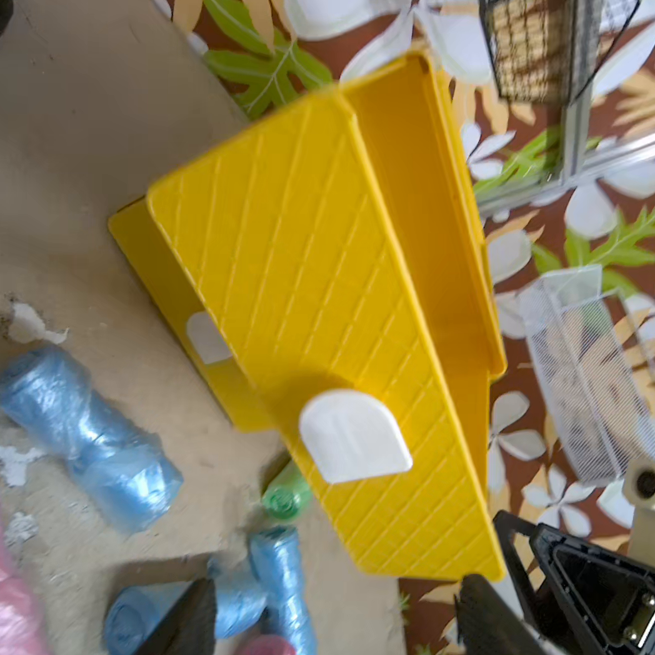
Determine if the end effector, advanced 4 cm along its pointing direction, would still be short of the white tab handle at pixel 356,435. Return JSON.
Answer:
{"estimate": true}
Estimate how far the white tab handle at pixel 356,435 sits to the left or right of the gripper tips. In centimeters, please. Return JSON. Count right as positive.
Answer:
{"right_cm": 0.4}
